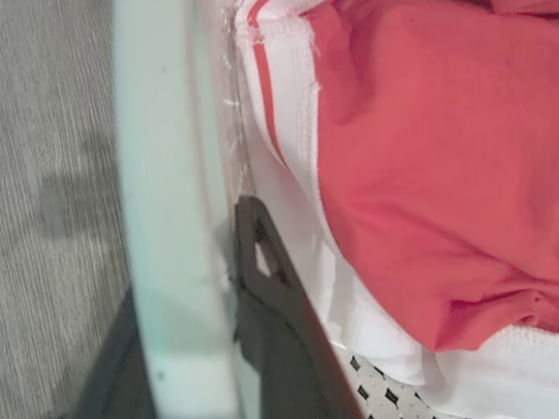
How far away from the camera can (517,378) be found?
19.2 cm

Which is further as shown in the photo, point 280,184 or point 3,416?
point 3,416

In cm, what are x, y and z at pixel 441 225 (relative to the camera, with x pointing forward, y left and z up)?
(16.4, -5.0, -0.4)

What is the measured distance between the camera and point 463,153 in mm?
159

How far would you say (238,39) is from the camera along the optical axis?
145mm

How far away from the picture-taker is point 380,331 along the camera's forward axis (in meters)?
0.19

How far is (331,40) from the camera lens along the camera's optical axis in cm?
15.8

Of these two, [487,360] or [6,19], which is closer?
[487,360]

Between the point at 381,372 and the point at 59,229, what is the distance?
0.26 metres

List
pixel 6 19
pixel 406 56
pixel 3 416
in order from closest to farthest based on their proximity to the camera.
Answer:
pixel 406 56
pixel 6 19
pixel 3 416

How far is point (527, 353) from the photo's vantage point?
0.623ft

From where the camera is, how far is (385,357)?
0.19 metres

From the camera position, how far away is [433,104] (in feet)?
0.50

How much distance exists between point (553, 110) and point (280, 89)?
83 mm

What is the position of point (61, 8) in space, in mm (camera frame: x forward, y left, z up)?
(341, 157, 145)

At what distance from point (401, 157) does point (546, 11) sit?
61 millimetres

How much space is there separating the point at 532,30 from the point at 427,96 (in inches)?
1.43

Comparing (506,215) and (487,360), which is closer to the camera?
(506,215)

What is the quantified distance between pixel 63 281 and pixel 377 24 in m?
0.31

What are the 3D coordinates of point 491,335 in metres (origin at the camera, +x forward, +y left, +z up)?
(0.186, -0.072, -0.042)

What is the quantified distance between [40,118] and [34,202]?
0.06 m

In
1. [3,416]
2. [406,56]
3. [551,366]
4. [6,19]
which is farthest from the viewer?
[3,416]

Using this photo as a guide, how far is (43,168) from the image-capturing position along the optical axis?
35.7 cm
